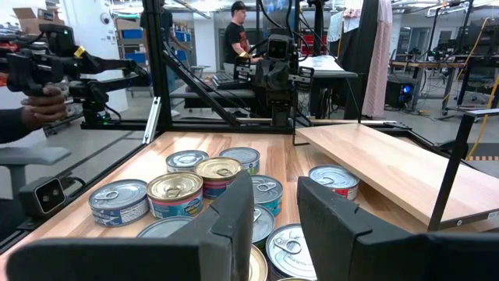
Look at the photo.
### Homework: given the wrist camera view, must the robot's hand move up or down to point directly at the grey-lidded round tin at (118,200)?
Down

### Along the approach direction, how far must the gripper still advance to reach the grey-lidded round tin at (118,200)? (in inches) No need to be exact.
Approx. 9 inches

### How far do I shift left or right to line up with the grey-lidded round tin at (118,200)? (in inches) No need to be exact.
Left 8 inches

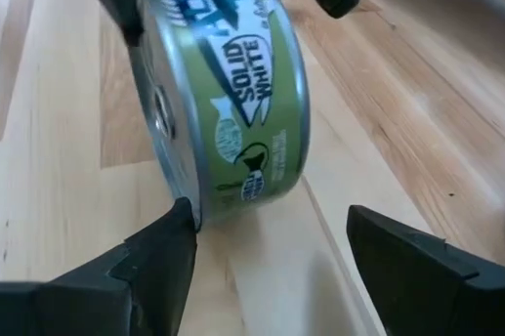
### Homework: given the wrist camera view, must the robot's hand move up or down to point directly at the green-labelled tin at (218,65)?
Up

